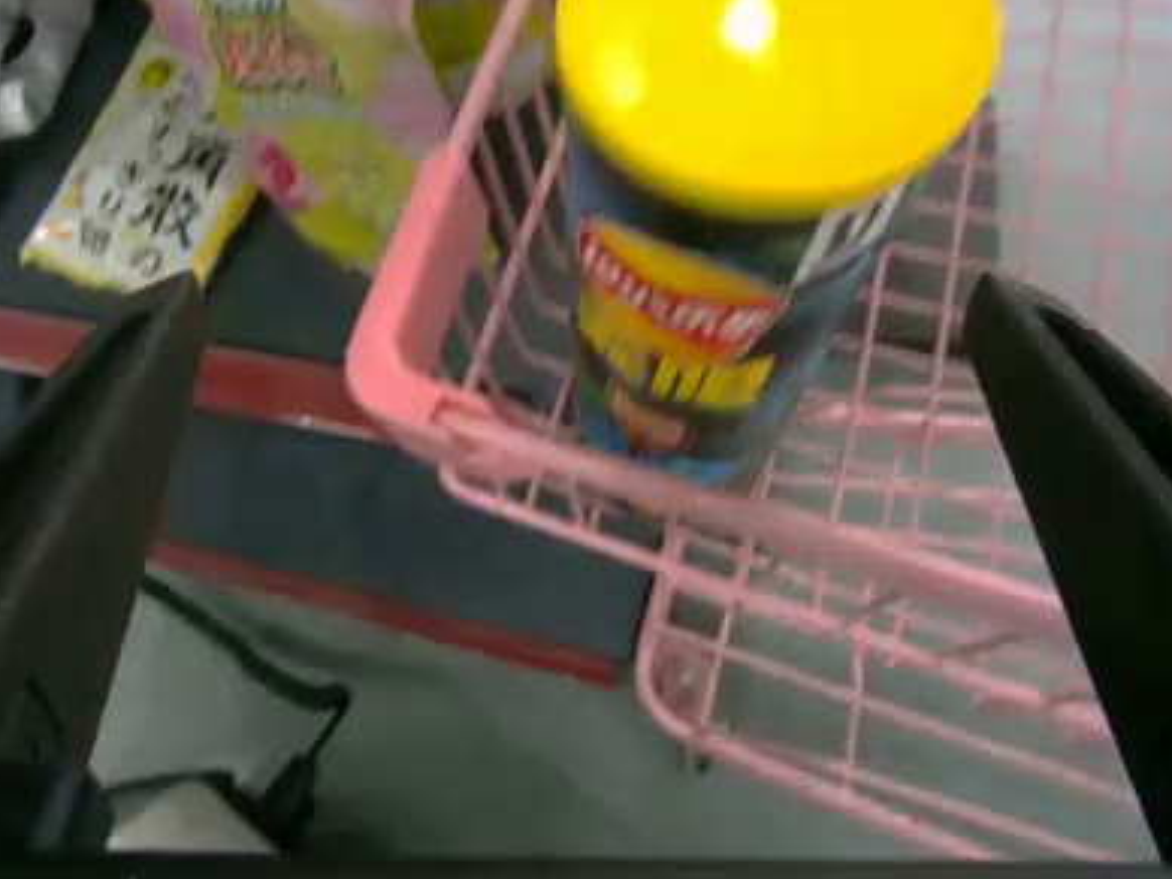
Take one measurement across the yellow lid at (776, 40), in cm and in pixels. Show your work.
Real size ~ 6.7 cm
Edge pixels: (557, 40), (998, 40)
Size in the image = 998 - 557 = 441 px
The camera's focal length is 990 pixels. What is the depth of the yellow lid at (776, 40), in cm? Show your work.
Distance = focal length * real size / size in the image = 990 * 6.7 / 441 = 15.0 cm
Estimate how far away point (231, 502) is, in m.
0.96
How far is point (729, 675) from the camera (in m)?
0.80
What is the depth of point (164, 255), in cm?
55.0
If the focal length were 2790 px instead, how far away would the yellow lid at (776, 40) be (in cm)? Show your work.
Distance = focal length * real size / size in the image = 2790 * 6.7 / 441 = 42.4 cm
